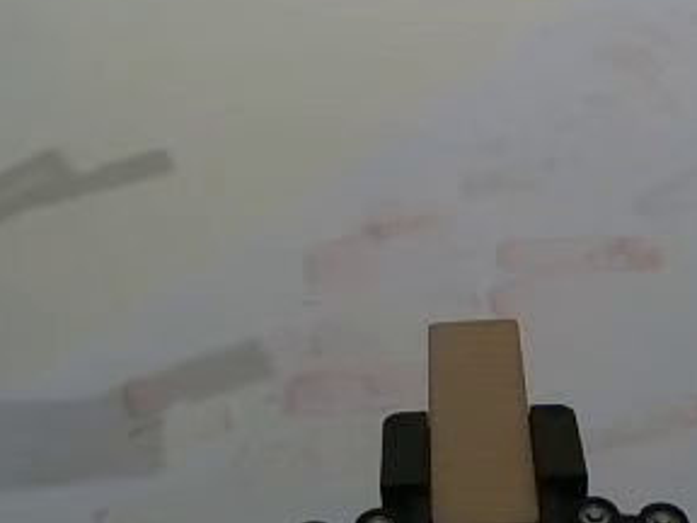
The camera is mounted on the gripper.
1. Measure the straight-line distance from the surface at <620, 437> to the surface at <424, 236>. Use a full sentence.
The estimated distance from the surface at <424, 236> to the surface at <620, 437> is 7.7 cm.
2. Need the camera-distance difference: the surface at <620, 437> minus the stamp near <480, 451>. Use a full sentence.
The difference in camera distance, the surface at <620, 437> minus the stamp near <480, 451>, is 3.8 cm.
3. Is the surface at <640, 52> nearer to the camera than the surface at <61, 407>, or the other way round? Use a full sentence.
Depth-wise, of the surface at <61, 407> and the surface at <640, 52>, the nearer is the surface at <61, 407>.
